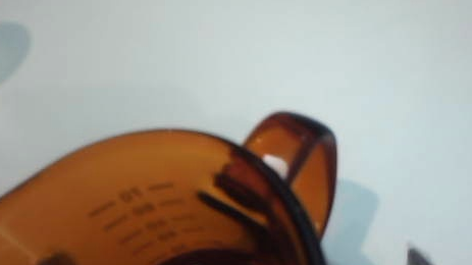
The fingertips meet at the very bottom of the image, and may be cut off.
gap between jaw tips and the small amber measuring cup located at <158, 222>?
19 mm
